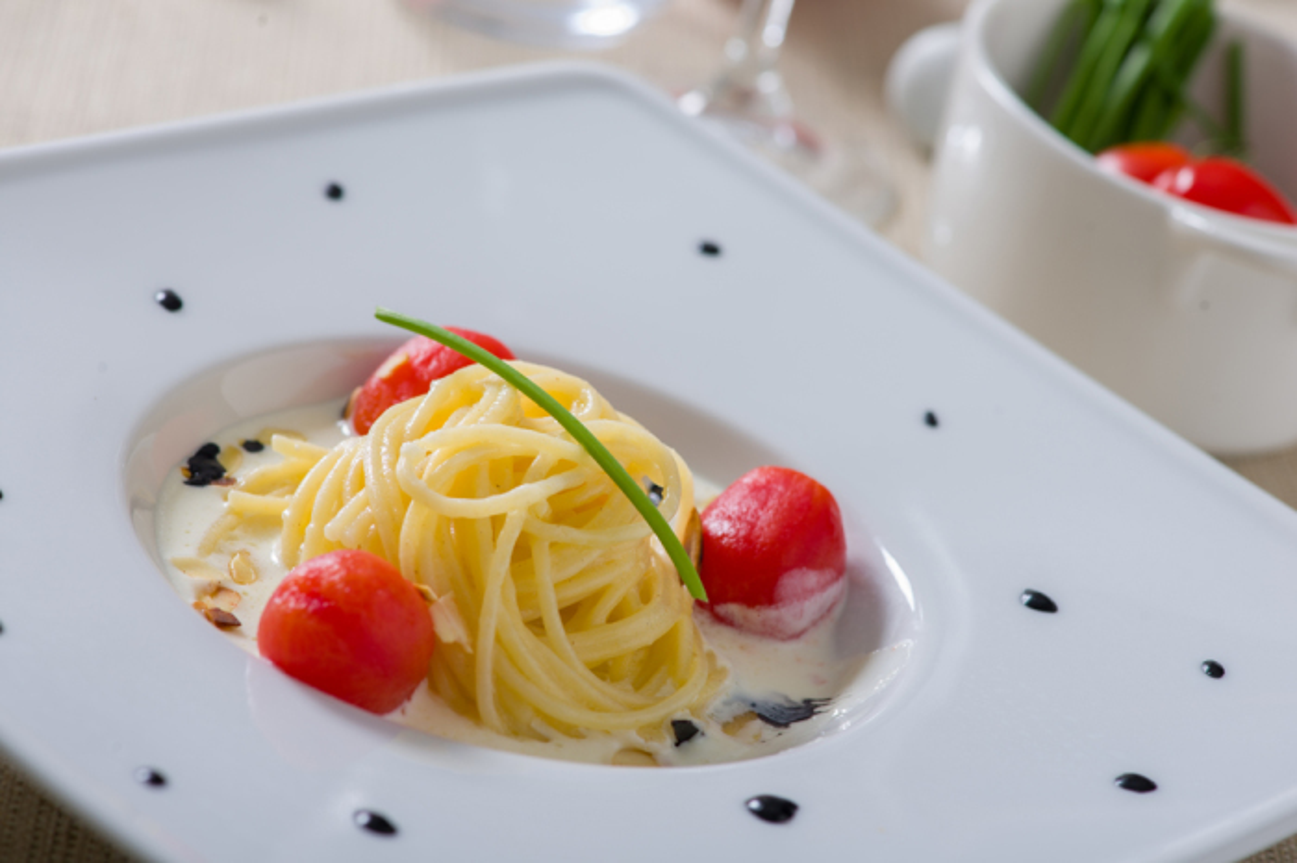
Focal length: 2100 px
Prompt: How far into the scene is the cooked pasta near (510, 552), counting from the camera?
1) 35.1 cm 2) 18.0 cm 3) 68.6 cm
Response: 1)

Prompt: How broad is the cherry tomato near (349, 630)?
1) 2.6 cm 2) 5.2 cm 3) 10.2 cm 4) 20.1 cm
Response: 1)

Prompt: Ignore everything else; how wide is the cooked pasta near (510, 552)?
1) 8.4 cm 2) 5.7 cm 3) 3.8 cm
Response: 2)

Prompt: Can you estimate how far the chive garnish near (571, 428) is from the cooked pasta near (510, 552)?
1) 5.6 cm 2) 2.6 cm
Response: 2)

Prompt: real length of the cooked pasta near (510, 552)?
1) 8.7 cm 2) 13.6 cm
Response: 1)

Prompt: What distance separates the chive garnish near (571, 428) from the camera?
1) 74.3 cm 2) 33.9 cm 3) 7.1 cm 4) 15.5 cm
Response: 2)

